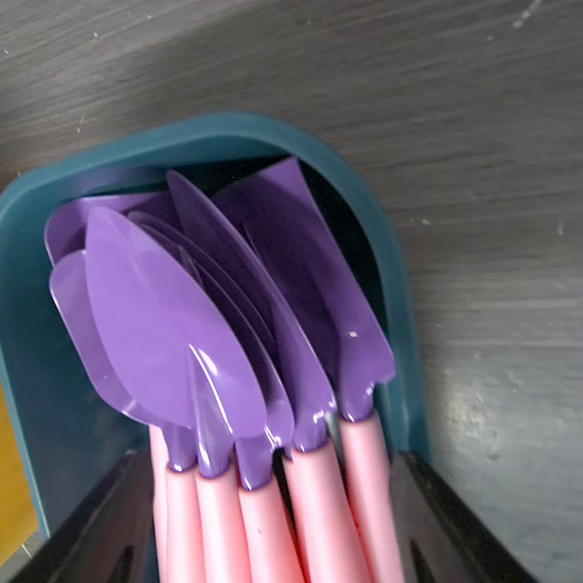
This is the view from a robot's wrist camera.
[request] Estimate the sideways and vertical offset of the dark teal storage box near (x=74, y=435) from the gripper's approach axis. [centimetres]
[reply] 9.4 centimetres to the left; 6.2 centimetres down.
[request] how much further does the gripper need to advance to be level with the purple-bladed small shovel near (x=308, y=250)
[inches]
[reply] 2.0 inches.
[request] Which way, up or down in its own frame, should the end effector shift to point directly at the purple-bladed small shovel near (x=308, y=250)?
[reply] Up.
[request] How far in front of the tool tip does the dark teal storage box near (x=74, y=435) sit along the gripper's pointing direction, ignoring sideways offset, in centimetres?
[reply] 6.0 centimetres.
